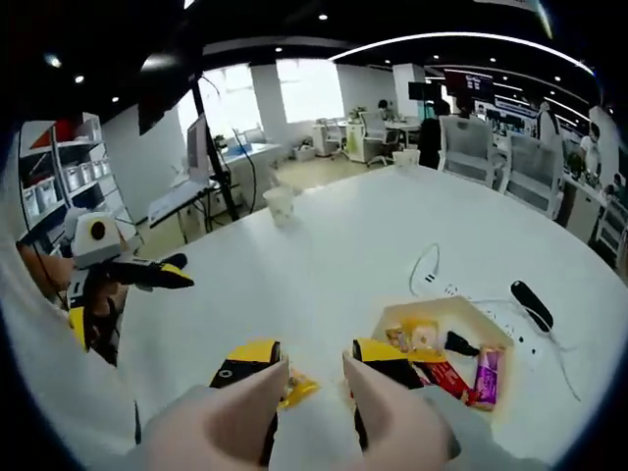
The z-distance from the camera to point x=191, y=173 is 0.729 m.
The distance from the camera to point x=331, y=215 comes out to 0.524 m.
Comparing how far point x=211, y=314 and point x=204, y=368 are from the camera, the farther is point x=211, y=314.
